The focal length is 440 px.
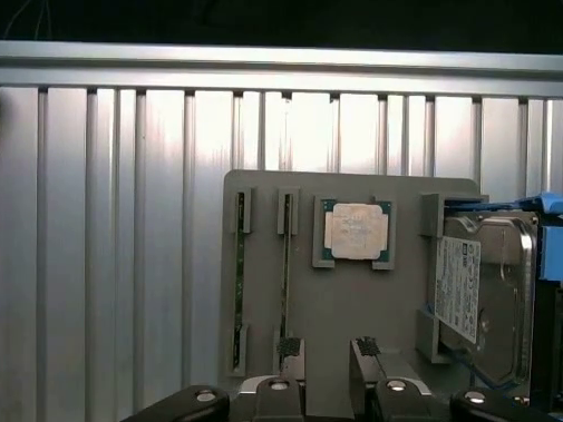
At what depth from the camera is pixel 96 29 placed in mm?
1192

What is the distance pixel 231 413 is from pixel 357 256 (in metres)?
0.247

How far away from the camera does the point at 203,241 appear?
1.182ft

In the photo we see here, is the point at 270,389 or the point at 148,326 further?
the point at 148,326

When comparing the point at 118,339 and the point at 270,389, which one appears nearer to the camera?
the point at 270,389

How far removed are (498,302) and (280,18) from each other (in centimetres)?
107.6

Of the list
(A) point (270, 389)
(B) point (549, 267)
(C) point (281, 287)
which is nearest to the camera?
(A) point (270, 389)

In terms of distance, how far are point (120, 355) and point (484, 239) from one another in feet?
0.955

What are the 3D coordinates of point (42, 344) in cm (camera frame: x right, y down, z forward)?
(-19.5, 11.0, 36.1)

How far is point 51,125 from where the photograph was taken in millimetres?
363

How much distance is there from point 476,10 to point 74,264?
121.9 centimetres

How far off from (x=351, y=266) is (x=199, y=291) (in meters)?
0.126

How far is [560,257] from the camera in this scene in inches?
7.94

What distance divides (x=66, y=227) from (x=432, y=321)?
0.298 meters

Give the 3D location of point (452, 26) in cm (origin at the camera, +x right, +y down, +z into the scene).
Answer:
(45.9, -49.8, 116.5)

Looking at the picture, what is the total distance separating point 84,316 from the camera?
1.184 ft

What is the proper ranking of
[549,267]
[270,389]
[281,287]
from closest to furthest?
[270,389] < [549,267] < [281,287]

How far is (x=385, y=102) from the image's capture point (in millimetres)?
364

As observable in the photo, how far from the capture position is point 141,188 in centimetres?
36.4

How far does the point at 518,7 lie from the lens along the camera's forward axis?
117.6cm

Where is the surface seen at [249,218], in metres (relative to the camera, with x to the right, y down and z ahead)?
(-0.024, 0.006, 0.332)

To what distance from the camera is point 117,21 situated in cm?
118.1
